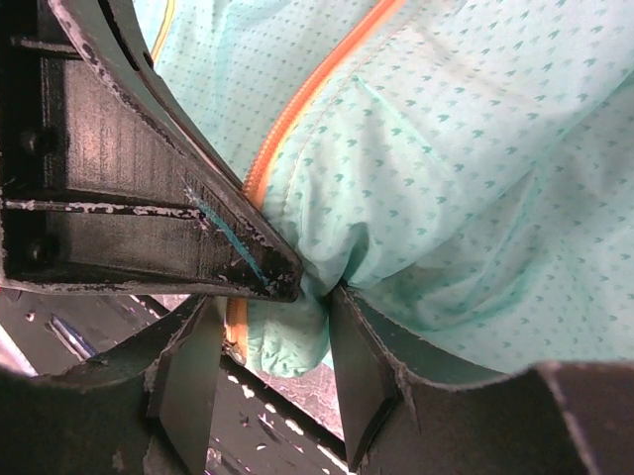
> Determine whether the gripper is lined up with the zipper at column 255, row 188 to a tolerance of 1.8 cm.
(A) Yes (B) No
(B) No
